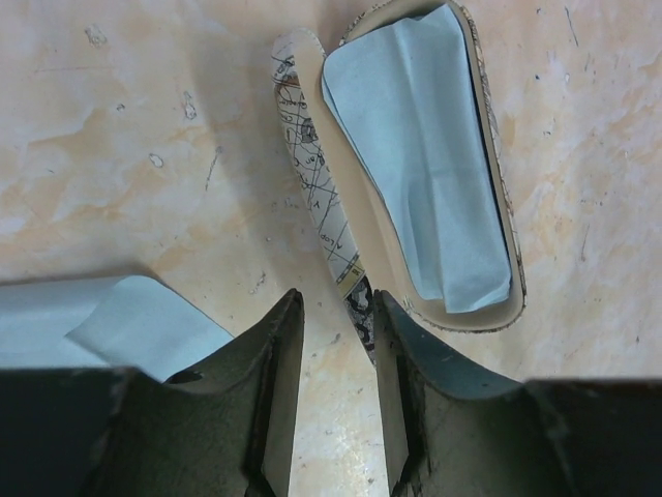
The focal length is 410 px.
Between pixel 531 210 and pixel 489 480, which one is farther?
pixel 531 210

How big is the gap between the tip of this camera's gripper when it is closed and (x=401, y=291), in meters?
0.072

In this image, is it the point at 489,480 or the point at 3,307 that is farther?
the point at 3,307

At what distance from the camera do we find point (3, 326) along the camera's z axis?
0.142 metres

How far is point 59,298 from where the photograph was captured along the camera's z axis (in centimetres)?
14.7

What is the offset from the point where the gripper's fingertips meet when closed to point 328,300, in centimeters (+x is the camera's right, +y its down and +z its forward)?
(-0.5, 0.7, 5.8)

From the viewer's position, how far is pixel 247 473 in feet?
0.229

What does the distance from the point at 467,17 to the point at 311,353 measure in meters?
0.164

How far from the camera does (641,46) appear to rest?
268 millimetres

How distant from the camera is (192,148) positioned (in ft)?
0.546

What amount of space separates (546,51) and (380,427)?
24.2 cm

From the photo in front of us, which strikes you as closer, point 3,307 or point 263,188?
point 3,307

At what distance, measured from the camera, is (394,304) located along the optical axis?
12.8 cm

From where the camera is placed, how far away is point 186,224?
171 mm

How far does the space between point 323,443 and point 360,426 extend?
0.024 m

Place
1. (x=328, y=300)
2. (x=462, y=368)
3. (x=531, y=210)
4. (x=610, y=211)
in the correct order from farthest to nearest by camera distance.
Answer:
(x=610, y=211) > (x=531, y=210) > (x=328, y=300) > (x=462, y=368)

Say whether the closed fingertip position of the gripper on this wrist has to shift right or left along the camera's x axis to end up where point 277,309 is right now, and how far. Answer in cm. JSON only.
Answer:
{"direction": "left", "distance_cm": 1.9}

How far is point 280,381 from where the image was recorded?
99 mm

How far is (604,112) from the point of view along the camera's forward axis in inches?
10.46

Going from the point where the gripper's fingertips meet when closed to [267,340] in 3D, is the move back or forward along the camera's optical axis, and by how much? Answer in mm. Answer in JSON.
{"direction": "back", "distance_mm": 52}

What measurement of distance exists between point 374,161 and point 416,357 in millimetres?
125

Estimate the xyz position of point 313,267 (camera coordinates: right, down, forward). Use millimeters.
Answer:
(-11, 9, 200)

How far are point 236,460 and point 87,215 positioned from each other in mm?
132

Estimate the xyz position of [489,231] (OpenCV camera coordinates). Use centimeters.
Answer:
(7.3, -0.8, 19.1)

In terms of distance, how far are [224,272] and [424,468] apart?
0.443ft

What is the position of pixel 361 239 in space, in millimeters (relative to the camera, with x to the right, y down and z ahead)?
(10, -4, 156)

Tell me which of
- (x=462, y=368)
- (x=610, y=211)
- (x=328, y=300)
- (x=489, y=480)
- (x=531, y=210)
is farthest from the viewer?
(x=610, y=211)
